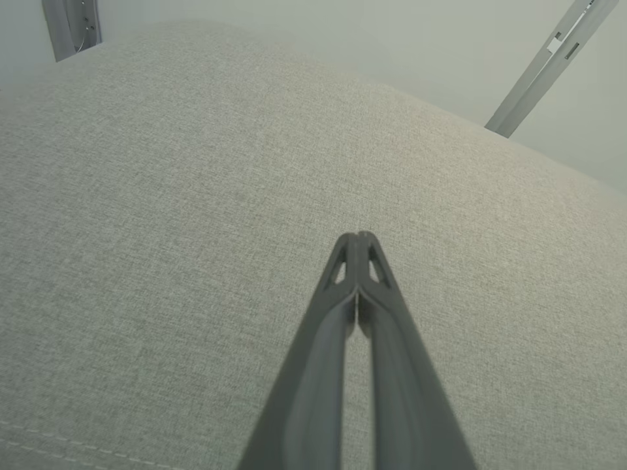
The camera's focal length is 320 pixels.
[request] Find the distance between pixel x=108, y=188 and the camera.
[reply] Maybe 20.7 cm.
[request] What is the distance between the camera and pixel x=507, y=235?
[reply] The camera is 27.1 cm from pixel x=507, y=235.
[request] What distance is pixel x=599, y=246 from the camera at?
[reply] The depth is 30.4 cm.
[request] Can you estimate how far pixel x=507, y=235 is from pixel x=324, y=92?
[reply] They're about 24.4 cm apart.
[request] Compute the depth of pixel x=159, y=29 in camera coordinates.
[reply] Close to 37.6 cm.
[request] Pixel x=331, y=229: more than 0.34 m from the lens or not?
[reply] No
